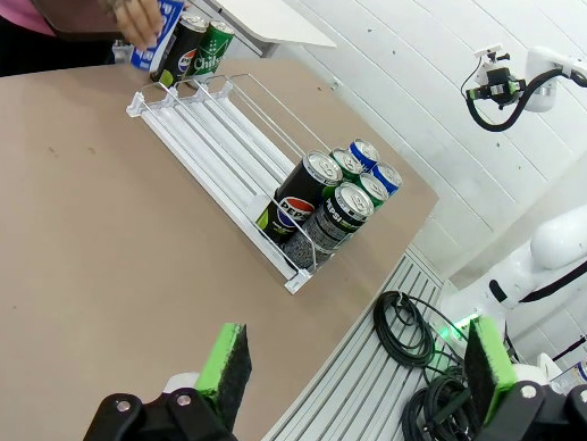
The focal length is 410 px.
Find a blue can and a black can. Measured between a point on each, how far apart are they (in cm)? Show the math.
Blue can: pixel (386, 174), depth: about 62.1 cm
Black can: pixel (190, 31), depth: about 62.3 cm
Difference in the image plane: about 39.4 cm
Depth difference = 62.3 - 62.1 = 0.2 cm
Straight-line distance = sqrt(difference in the image plane^2 + depth difference^2) = sqrt(39.4^2 + 0.2^2) = 39.4 cm
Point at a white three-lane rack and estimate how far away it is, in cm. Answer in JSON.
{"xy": [220, 129], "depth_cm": 69.9}
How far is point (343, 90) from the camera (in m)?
2.09
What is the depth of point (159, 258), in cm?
45.7
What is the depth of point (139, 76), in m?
0.67
